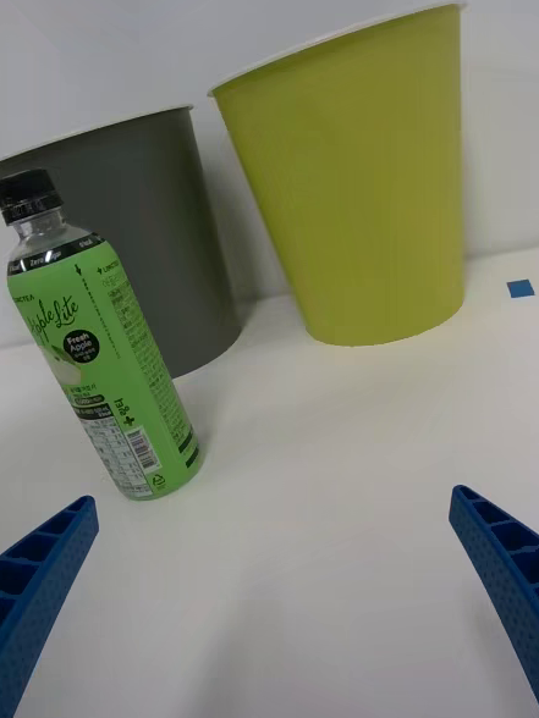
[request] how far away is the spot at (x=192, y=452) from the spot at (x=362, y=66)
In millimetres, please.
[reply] 280 mm
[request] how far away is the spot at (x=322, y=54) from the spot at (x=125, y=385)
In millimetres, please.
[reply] 246 mm
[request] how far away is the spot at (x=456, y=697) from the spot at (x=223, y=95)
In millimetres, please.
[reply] 393 mm
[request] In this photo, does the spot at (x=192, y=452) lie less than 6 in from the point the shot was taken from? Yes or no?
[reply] no
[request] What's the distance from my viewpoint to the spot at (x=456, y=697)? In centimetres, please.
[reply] 16.7 cm
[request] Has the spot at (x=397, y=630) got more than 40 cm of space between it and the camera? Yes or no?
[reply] no
